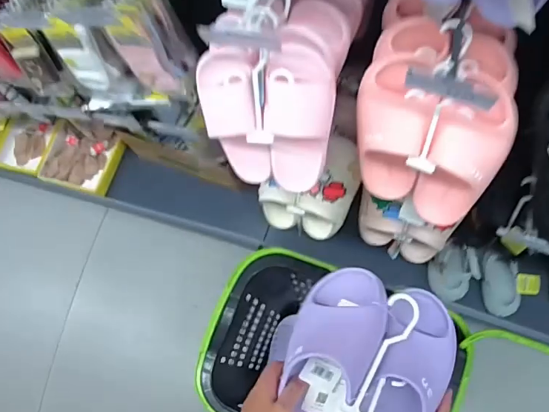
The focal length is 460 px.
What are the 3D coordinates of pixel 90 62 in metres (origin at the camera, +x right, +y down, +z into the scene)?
(-0.322, -0.267, 0.737)

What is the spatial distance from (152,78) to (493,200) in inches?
27.99

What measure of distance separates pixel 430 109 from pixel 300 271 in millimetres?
534

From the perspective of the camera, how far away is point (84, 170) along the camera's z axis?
1.459 metres

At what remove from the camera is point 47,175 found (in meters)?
1.439

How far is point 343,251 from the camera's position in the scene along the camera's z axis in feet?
3.677

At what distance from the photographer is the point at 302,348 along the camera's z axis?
0.480 m

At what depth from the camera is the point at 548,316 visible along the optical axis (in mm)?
1106

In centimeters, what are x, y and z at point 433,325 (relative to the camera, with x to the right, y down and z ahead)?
(19.2, 13.8, 50.7)

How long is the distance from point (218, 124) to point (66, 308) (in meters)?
1.128

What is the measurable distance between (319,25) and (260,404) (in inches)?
20.73

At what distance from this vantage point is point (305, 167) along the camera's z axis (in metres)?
0.680

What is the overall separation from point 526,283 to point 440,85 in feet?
2.932

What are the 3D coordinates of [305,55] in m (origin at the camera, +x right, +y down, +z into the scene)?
(0.042, -0.203, 0.585)

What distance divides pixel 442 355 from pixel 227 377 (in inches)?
23.22

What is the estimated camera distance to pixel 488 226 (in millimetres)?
928

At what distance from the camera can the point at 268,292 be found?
1.090m

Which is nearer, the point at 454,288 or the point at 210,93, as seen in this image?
the point at 210,93

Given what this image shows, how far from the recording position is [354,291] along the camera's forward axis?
52.4 centimetres
